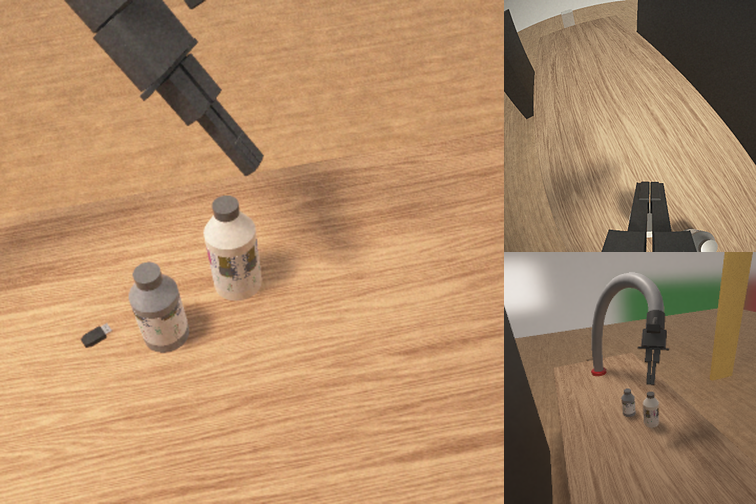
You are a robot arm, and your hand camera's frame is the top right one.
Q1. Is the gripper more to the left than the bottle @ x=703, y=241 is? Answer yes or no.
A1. yes

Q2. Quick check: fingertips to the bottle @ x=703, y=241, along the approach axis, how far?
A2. approximately 0.025 metres

